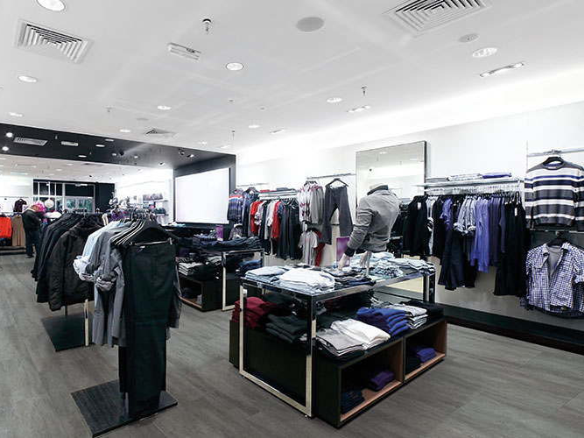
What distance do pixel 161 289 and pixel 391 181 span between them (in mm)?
4645

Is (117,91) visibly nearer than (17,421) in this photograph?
No

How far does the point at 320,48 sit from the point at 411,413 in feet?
10.7

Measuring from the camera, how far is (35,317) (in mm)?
4228

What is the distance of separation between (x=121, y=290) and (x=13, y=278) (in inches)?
267

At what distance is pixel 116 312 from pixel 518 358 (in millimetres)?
4012

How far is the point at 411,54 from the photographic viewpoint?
3746mm

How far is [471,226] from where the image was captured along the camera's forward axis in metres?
4.71

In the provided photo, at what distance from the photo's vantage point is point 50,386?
8.43ft

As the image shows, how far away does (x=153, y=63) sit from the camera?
3508 millimetres

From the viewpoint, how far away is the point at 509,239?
455 cm

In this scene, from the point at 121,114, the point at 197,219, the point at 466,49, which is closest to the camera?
the point at 466,49

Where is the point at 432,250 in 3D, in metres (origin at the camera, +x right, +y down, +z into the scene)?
(1.91, 0.44, 5.13)

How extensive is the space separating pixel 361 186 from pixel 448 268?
6.98 feet

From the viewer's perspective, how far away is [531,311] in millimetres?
4706

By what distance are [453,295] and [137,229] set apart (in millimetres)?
4649

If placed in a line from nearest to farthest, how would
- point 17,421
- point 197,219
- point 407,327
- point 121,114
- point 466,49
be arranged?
point 17,421, point 407,327, point 466,49, point 121,114, point 197,219

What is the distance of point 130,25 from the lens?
276 cm

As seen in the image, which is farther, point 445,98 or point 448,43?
point 445,98

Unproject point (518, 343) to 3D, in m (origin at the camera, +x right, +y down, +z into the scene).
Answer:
(2.57, 1.45, 4.42)

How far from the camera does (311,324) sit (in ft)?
7.84

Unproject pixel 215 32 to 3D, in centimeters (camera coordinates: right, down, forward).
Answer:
(-70, -168, 298)

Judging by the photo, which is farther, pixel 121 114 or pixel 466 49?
pixel 121 114
